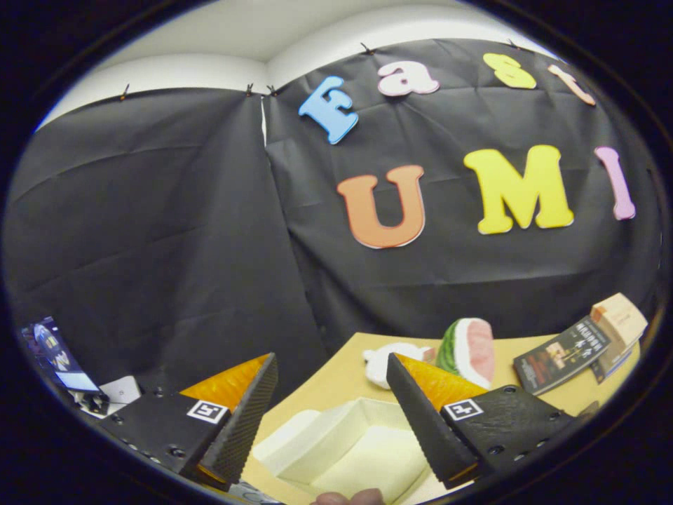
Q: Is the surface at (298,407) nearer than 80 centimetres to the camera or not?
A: Yes.
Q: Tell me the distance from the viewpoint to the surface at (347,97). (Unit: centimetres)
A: About 74.0 centimetres.
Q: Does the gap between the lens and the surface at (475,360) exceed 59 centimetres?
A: No.
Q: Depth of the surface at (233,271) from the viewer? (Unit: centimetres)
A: Around 82.6 centimetres.
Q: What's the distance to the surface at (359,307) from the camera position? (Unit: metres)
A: Maybe 0.925 metres.
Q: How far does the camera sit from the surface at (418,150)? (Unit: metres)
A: It's about 0.677 metres away.
